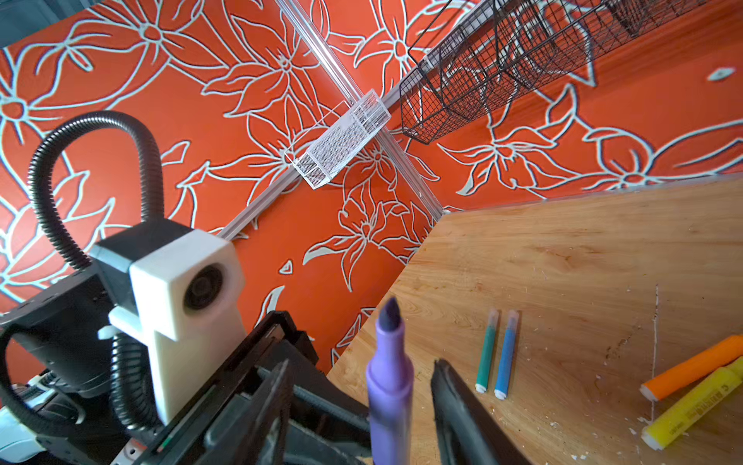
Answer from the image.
<question>The green pen near (487,353): left or right of the hand?
(A) right
(B) left</question>
<answer>A</answer>
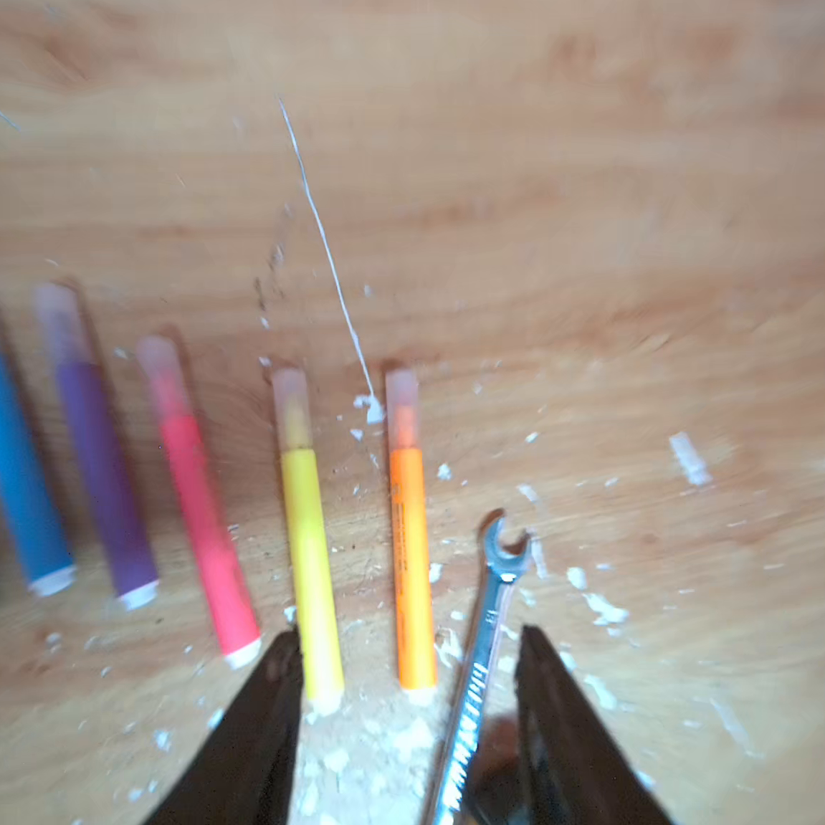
<question>The yellow pen near (311,563): left or right of the hand?
(A) left
(B) right</question>
<answer>A</answer>
